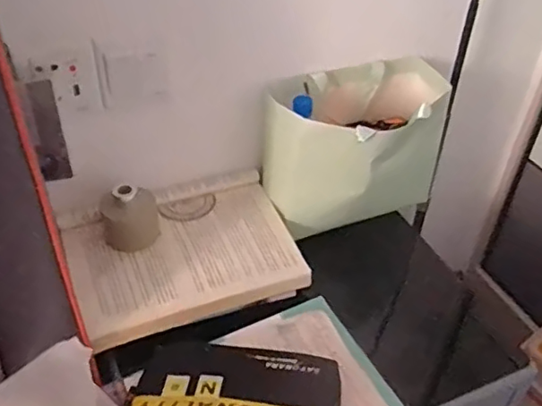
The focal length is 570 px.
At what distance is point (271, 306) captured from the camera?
0.732 meters

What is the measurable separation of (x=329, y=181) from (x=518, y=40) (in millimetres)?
458

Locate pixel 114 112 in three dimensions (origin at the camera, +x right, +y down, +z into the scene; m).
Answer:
(-0.188, -0.109, 0.688)

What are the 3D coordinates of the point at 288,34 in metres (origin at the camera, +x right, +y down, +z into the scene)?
(0.024, -0.223, 0.755)

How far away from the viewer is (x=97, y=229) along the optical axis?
0.747 metres

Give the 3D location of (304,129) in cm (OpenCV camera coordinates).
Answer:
(4.1, -9.2, 70.9)

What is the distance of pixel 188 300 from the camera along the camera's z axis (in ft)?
2.242

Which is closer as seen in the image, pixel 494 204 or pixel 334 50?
pixel 334 50

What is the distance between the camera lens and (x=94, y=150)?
714mm

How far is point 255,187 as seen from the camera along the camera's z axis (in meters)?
0.817

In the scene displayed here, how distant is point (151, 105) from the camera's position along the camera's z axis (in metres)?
0.723

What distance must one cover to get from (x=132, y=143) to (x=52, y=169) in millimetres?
102

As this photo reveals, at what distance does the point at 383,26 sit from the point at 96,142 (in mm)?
409

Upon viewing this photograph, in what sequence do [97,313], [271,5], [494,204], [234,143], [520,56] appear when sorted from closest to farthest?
[97,313] → [271,5] → [234,143] → [520,56] → [494,204]

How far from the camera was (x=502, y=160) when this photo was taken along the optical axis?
108.9 cm

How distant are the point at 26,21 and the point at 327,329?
1.551 feet

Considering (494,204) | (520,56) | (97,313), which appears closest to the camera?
(97,313)

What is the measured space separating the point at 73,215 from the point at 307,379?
0.370 meters

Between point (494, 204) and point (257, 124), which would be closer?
point (257, 124)

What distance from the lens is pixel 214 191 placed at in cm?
80.9

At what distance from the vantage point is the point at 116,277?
69.7 centimetres

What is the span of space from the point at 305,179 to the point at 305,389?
0.893ft
